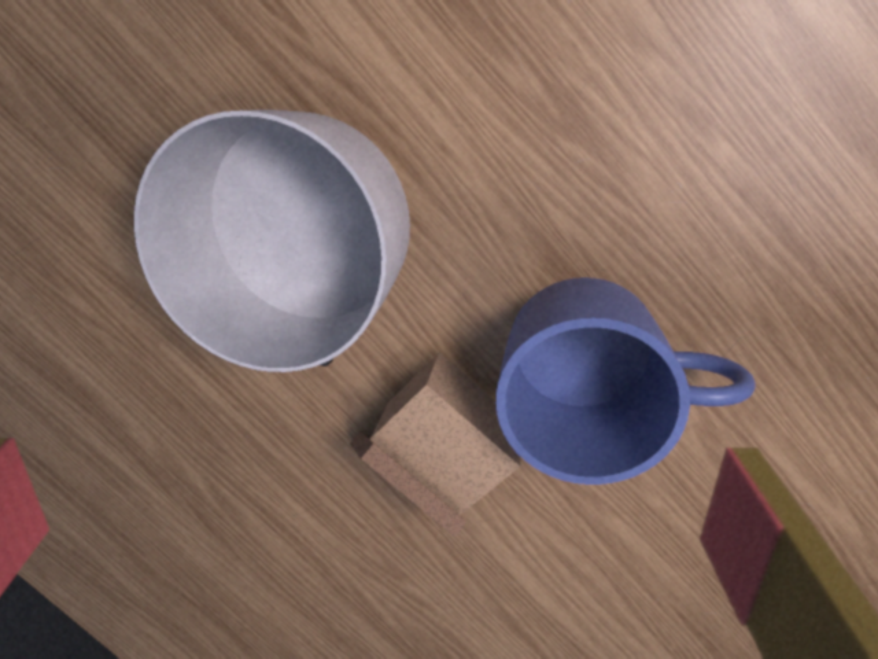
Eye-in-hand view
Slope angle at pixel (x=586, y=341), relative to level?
approximately 0 degrees
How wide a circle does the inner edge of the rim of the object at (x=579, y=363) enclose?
approximately 8.6 centimetres
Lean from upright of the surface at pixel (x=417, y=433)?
approximately 90 degrees
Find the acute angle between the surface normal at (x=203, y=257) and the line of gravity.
approximately 87 degrees
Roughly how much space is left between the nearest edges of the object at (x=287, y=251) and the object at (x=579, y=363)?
approximately 7.2 centimetres
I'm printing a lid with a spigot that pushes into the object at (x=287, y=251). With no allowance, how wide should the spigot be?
approximately 13.3 centimetres
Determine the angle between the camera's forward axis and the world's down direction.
approximately 24 degrees
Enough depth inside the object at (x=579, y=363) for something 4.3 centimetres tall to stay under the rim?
yes
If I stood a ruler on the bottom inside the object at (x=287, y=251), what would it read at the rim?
approximately 7.1 centimetres
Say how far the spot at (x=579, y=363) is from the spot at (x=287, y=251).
approximately 19.8 centimetres
